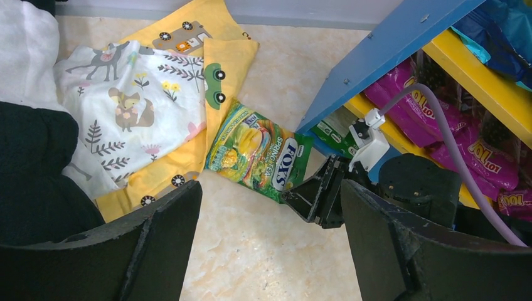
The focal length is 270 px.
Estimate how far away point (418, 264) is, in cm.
7.1
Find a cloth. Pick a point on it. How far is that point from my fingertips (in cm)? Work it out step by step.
Where the fingertips would meet: at (270, 185), depth ≈ 14.9 cm
Cloth: at (132, 87), depth ≈ 38.8 cm
Forward = object depth - fingertip depth = 38.8 - 14.9 = 23.9 cm
Right of the fingertips ≈ -19.9 cm
Down from the fingertips ≈ -11.0 cm
Total distance = √(forward² + right² + down²) = √(23.9² + (-19.9)² + (-11.0)²) = 33.0 cm
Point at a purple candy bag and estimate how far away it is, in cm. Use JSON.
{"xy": [420, 137], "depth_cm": 39.0}
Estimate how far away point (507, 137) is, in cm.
41.6
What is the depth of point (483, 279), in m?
0.053
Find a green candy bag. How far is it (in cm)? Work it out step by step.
Pixel: (259, 153)
Edges: (218, 133), (304, 175)
Span in the image = √((304 - 218)² + (175 - 133)²) = 96 px
Physical span ≈ 16.4 cm
Depth = focal length · physical span / span in the image = 270 · 16.4 / 96 = 46.1 cm
